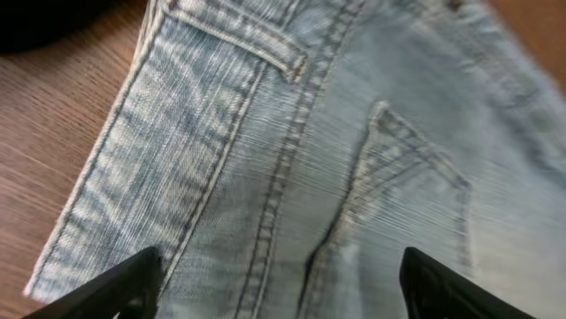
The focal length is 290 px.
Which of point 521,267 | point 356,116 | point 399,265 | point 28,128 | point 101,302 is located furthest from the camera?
point 521,267

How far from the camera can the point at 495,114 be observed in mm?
221

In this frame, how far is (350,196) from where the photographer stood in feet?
0.61

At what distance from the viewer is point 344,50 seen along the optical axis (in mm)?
172

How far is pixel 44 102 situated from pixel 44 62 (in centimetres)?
1.7

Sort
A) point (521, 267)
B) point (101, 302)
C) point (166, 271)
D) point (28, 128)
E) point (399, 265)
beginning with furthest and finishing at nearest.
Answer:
point (521, 267) → point (399, 265) → point (166, 271) → point (28, 128) → point (101, 302)

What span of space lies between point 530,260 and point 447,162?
0.14 m

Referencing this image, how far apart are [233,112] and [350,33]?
86 millimetres

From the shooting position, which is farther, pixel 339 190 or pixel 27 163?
pixel 339 190

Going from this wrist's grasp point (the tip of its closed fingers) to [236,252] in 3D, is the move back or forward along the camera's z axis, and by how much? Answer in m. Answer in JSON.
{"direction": "forward", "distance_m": 0.070}

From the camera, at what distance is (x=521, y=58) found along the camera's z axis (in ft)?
0.71

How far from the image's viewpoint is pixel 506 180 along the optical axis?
0.776 ft

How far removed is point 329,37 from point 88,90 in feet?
0.42

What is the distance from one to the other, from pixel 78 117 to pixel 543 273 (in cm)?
39.0

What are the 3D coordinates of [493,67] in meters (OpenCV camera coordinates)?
(0.154, -0.069, 0.210)

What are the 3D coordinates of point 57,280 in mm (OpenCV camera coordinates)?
(-111, 59, 140)

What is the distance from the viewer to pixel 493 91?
0.707ft

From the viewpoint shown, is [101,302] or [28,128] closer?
[101,302]

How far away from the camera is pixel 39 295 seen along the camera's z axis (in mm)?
139

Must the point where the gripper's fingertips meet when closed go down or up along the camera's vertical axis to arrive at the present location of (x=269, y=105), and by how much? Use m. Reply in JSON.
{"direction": "up", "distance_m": 0.064}

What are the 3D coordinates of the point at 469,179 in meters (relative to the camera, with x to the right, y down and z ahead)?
(0.145, 0.015, 0.223)

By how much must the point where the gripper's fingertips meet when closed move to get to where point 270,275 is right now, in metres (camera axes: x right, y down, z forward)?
(-0.008, 0.036, 0.080)

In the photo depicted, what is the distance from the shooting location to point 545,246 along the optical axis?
265 mm

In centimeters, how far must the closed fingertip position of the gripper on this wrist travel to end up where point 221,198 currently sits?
7.1

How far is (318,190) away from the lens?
7.00 inches

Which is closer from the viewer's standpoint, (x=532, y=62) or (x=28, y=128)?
(x=28, y=128)

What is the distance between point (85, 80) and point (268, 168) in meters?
0.10
